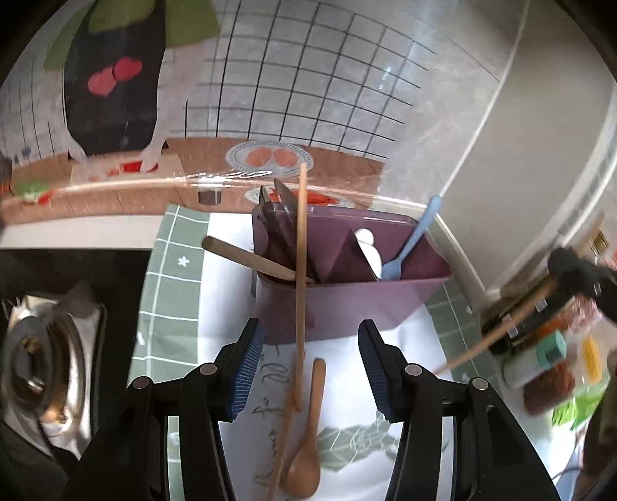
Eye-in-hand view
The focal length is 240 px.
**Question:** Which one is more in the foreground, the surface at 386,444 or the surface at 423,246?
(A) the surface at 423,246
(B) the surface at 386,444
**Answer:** (B) the surface at 386,444

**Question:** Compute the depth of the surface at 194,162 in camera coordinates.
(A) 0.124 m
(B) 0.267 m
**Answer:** (B) 0.267 m

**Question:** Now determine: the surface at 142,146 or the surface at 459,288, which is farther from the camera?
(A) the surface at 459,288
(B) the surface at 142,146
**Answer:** (A) the surface at 459,288

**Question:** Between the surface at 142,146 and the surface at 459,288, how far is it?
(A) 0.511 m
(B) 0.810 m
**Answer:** (A) 0.511 m

